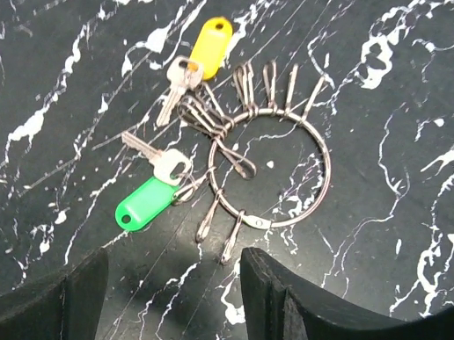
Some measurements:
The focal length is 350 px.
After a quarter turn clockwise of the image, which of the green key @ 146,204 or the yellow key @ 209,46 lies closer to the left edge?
the green key
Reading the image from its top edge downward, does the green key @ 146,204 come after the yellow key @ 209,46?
yes
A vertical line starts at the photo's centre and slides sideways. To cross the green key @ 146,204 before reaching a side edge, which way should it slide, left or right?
left
